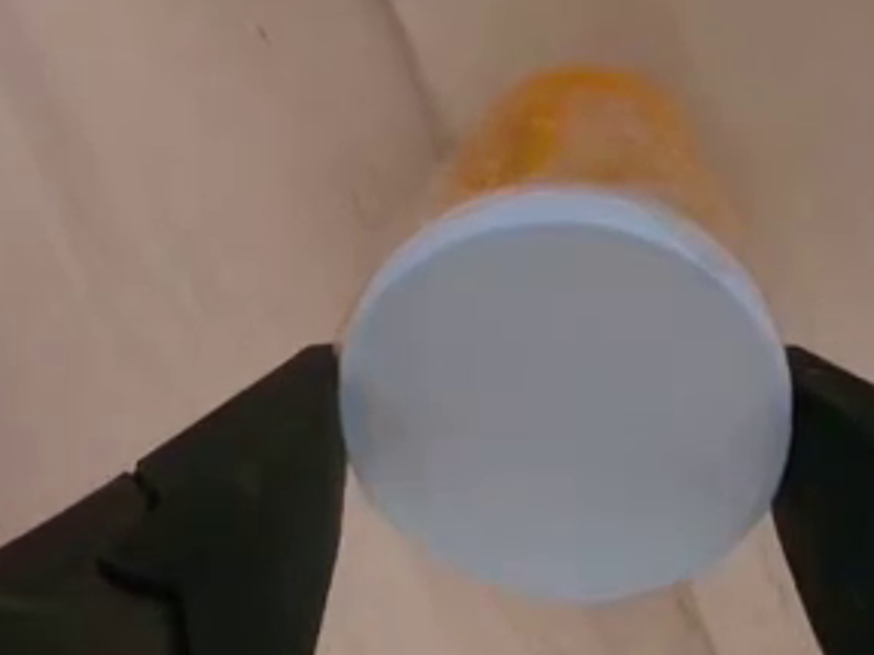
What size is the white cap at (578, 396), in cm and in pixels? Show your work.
Physical span ≈ 4.2 cm
Endpoints: (342, 396), (787, 396)
Apparent span = 787 - 342 = 445 px
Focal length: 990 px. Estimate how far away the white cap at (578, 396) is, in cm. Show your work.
Depth = focal length * physical span / apparent span = 990 * 4.2 / 445 = 9.3 cm
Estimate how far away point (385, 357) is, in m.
0.096
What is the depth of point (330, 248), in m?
0.188
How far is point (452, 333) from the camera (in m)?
0.094
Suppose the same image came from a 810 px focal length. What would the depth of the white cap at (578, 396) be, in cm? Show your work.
Depth = focal length * physical span / apparent span = 810 * 4.2 / 445 = 7.6 cm
